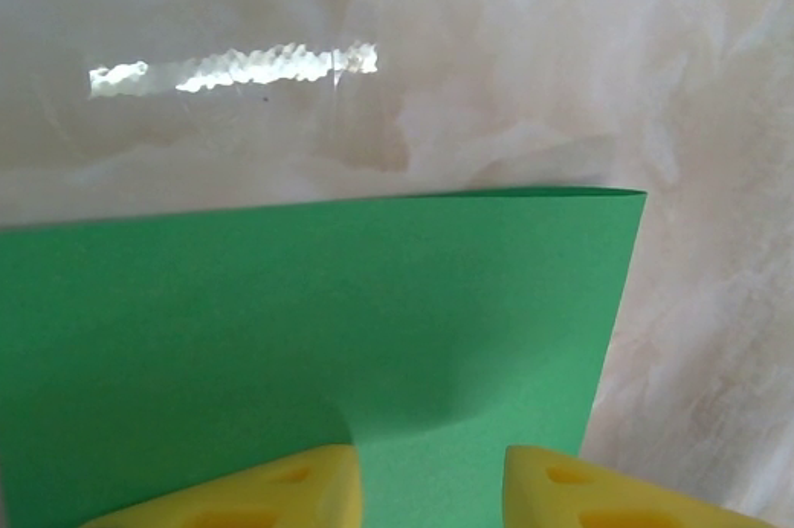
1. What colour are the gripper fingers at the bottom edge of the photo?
Yellow
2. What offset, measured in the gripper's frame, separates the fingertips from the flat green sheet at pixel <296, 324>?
The move is 0.7 in left, 1.1 in up and 0.1 in back.
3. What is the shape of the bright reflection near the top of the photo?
The reflection is a long, narrow horizontal streak with uneven edges.
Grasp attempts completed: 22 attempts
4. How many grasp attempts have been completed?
22 attempts
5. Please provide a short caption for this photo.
Folded paper on a glossy marbled surface
